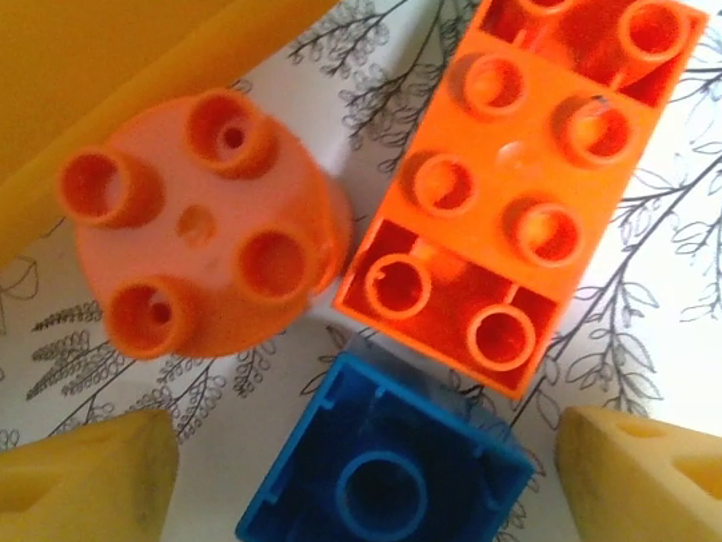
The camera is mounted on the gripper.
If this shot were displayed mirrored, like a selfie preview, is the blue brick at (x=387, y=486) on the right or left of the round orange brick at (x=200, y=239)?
Left.
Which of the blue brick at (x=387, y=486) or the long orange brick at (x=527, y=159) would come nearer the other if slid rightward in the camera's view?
The blue brick.
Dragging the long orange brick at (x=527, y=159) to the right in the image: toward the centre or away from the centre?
Away from the centre.
